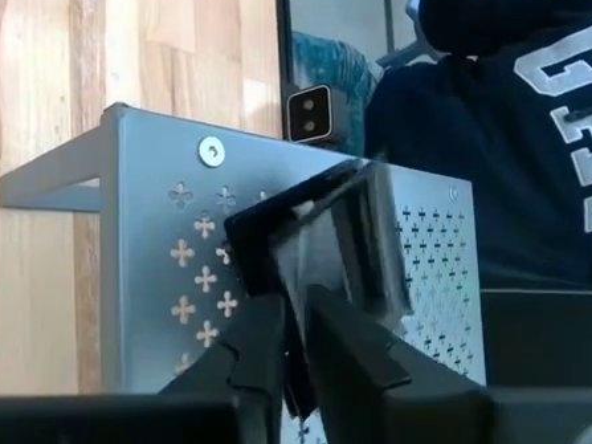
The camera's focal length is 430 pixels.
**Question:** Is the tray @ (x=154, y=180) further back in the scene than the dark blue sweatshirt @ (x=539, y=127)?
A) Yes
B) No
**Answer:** B

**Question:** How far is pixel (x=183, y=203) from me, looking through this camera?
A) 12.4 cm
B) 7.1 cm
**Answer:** A

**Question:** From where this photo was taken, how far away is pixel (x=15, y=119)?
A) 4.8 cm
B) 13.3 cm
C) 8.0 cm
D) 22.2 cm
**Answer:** D

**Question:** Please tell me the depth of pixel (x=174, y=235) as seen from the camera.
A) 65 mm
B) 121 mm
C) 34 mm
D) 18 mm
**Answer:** B

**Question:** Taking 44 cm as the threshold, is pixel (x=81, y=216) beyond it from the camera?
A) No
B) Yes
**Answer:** A

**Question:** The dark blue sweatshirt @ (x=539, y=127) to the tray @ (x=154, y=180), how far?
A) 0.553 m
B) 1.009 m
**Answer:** A

